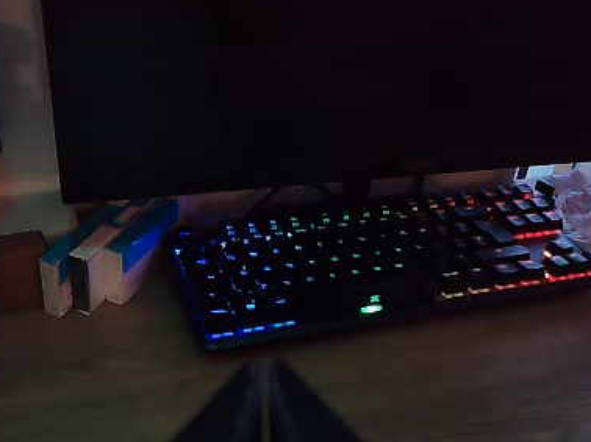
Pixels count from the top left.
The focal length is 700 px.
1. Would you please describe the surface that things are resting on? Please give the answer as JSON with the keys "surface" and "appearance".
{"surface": "desk or tabletop", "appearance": "brown and wood-like, dimly lit"}
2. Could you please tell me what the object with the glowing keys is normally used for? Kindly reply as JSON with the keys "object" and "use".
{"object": "keyboard", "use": "typing and entering commands on a computer"}
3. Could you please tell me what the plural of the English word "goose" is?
It is "geese".
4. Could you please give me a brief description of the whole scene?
The photo shows a dimly lit desk with a dark screen at the back and a keyboard with multicoloured lighting in front of it. To the left of the keyboard are a few narrow boxes in blue and white tones. The dark tips of a gripper are visible at the bottom edge.
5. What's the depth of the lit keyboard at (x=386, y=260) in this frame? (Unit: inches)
The camera is 22.8 inches from the lit keyboard at (x=386, y=260).
